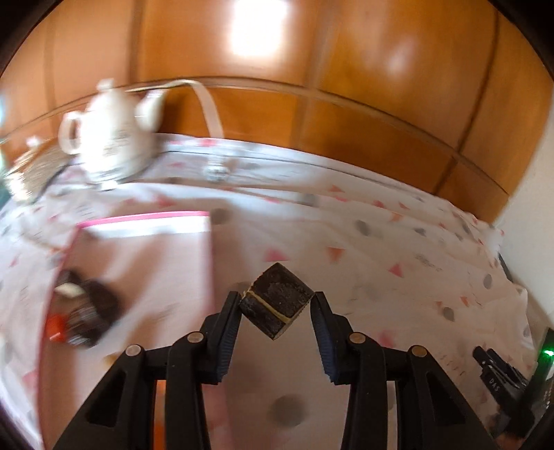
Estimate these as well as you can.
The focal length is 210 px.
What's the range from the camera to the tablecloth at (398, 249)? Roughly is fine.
Estimated at 12 in.
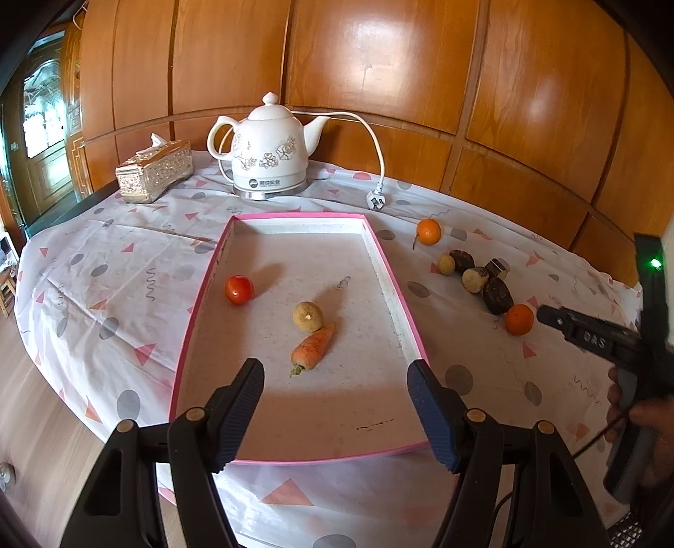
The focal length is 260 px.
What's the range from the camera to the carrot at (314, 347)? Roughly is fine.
Estimated at 8 in.
